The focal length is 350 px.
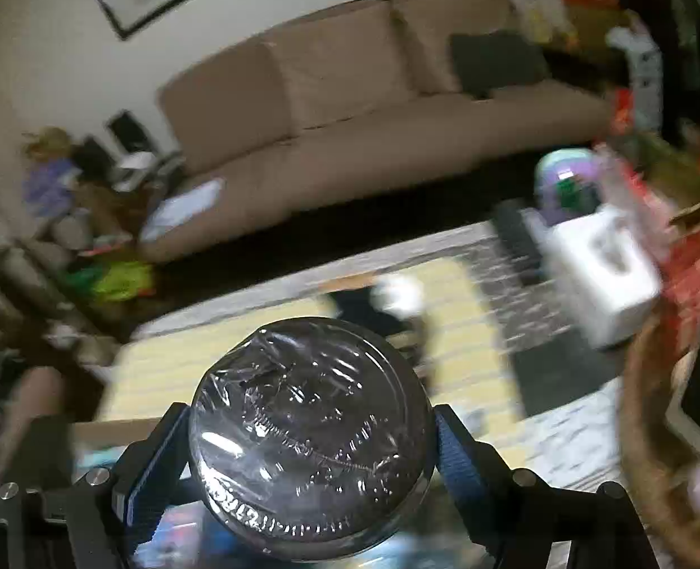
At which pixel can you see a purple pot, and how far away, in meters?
(564, 175), 0.481 meters

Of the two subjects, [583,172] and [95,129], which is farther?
[95,129]

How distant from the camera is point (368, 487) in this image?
0.284 feet

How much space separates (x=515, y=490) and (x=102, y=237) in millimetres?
1864

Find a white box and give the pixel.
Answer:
(600, 270)

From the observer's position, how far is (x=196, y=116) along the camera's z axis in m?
1.385

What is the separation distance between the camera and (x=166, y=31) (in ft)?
3.877

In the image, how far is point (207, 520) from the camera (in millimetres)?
322

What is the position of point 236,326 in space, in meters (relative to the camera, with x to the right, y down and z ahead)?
(-0.213, 0.078, 0.629)

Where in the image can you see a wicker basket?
(656, 444)

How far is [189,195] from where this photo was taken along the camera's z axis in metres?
1.270

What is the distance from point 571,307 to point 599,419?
0.562 feet

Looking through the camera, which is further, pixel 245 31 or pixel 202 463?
pixel 245 31

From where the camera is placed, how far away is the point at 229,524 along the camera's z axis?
0.078m

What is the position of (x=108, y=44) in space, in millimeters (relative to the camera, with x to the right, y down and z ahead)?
(-1184, -1300, 1140)

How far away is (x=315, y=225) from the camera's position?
1121 millimetres

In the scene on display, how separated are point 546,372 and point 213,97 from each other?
1.610 m

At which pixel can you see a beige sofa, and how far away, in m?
(375,107), 1.287 m

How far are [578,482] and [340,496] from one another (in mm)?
362

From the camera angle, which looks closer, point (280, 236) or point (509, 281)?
point (509, 281)

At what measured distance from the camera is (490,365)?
42.1 centimetres

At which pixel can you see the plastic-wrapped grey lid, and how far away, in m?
(313,421), 0.100 m
